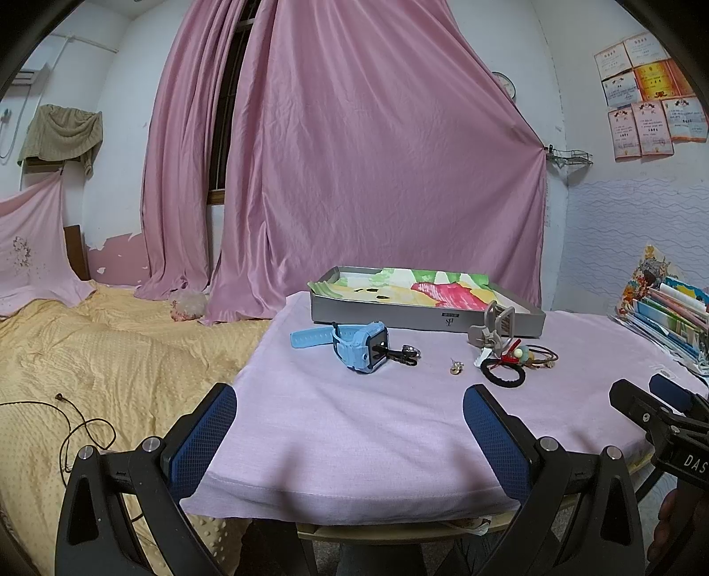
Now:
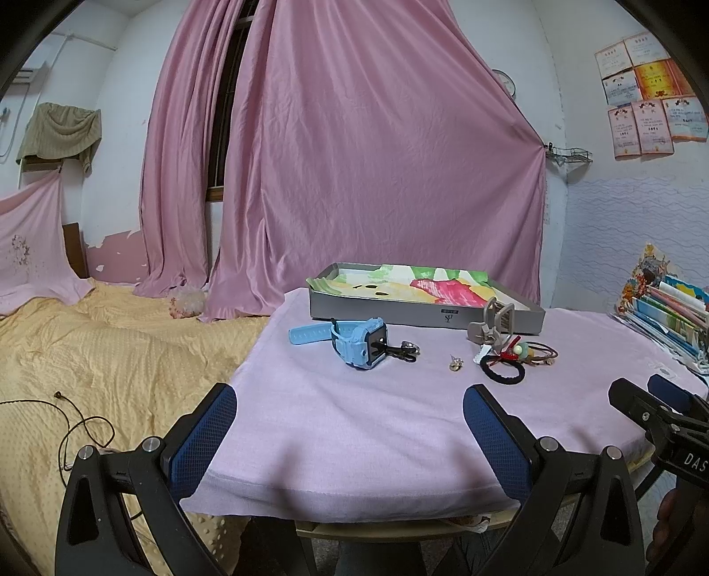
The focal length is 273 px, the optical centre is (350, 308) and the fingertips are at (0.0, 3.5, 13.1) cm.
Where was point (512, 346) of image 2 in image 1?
[512, 349]
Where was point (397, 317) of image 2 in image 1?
[398, 320]
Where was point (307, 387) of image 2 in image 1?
[308, 390]
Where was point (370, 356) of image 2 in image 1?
[371, 359]
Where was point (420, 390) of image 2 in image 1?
[421, 393]
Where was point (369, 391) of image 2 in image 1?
[370, 394]
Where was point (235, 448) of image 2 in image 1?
[237, 450]
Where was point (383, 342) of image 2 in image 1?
[384, 345]
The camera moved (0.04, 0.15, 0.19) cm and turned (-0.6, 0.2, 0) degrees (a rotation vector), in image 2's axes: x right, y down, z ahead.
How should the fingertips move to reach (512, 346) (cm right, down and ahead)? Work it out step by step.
Match in image 1: (512, 349)
Lens distortion: too large to triangulate
Estimated depth: about 28.1 cm
Right of the camera: about 19.1 cm
Down from the camera: about 4.5 cm
Offset = (right, down, depth) - fingertips = (19.1, 4.5, 28.1) - (0.0, 3.5, 13.1) = (19.1, 1.0, 15.0) cm
Is that point where the fingertips would close? no
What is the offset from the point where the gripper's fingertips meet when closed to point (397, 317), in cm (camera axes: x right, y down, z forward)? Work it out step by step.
Match in image 1: (398, 320)
Lens distortion: small
Corrected for the turn = (398, 320) rotated by (0.6, -0.2, 0) degrees = (397, 317)
Shift in x = 397 - 397 = 0 px, too small to triangulate
Estimated depth: about 34.6 cm
Right of the camera = (x - centre x) * depth / focal length = (397 - 350) * 34.6 / 273 = 6.0 cm
Down from the camera = (y - centre y) * depth / focal length = (317 - 308) * 34.6 / 273 = 1.1 cm
Offset = (right, down, depth) - fingertips = (6.0, 1.1, 34.6) - (0.0, 3.5, 13.1) = (6.0, -2.4, 21.5) cm
Is that point where the fingertips would close? no
